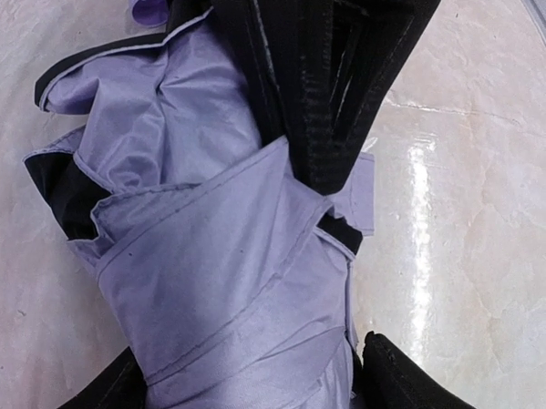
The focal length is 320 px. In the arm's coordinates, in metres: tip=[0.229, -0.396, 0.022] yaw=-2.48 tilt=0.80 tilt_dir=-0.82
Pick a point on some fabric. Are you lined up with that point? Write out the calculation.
Fabric: pixel (227, 277)
Spot straight below the gripper: (259, 354)
Gap right in the image ≈ -0.001 m
Gap up in the image ≈ 0.021 m
Image right, in the arm's axes = (cos(yaw), sin(yaw)) = (cos(-2.48), sin(-2.48)) = (-0.789, -0.614)
Image up, in the arm's axes = (-sin(yaw), cos(yaw)) = (0.614, -0.789)
Move = gap right × image right + gap up × image up = -0.001 × (-0.789, -0.614) + 0.021 × (0.614, -0.789) = (0.014, -0.016) m
Goal = tip + move = (0.229, -0.396) + (0.014, -0.016) = (0.243, -0.412) m
Length of the move = √(0.014² + (-0.016)²) = 0.021 m
Lined up (within 0.02 m)? 0.021 ≥ 0.02, so no
